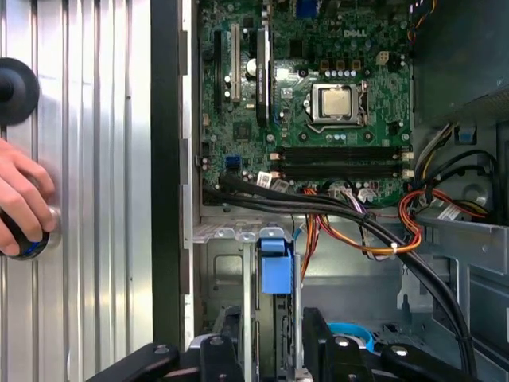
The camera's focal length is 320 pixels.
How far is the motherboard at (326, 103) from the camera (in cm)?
37.4
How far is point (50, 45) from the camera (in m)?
0.391
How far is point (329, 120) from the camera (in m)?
0.360
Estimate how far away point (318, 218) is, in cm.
30.6
